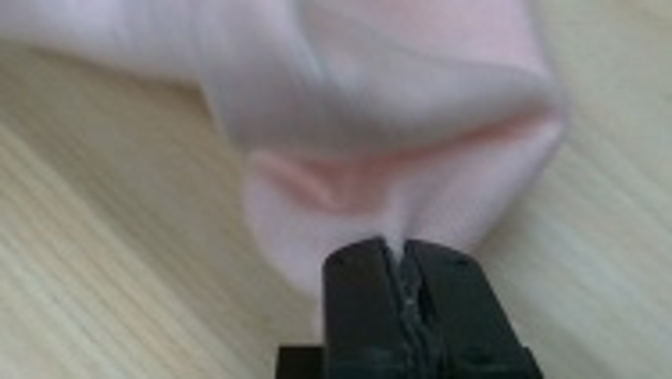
### Measure the straight-line distance from the sock near column 412, row 166 to the spot at column 101, row 91.
Going straight from the sock near column 412, row 166 to the spot at column 101, row 91 covers 69 millimeters.

### How much more remote from the camera is the spot at column 173, row 91 than the spot at column 273, row 8?
The front-to-back separation from the spot at column 273, row 8 back to the spot at column 173, row 91 is 53 millimeters.

### Which is nearer to us in this shot, the sock near column 412, row 166 or the spot at column 101, row 91?
Depth-wise, of the sock near column 412, row 166 and the spot at column 101, row 91, the nearer is the sock near column 412, row 166.

### Say the depth of the spot at column 570, row 148.
Relative to the camera, the spot at column 570, row 148 sits at a depth of 141 millimeters.

### Quick one: depth of the spot at column 577, row 19?
The distance from the camera to the spot at column 577, row 19 comes out to 150 millimeters.

